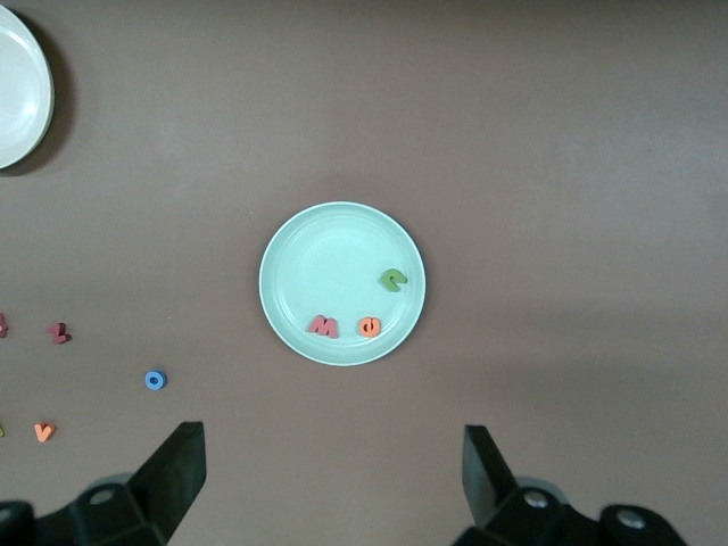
Is the closest approach of the TCP's axis to the green plate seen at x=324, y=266 within 0.9 in? Return JSON. Answer: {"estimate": false}
Can you tell how far the green plate is from the camera, in inches? Return JSON. Answer: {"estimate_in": 21.3}
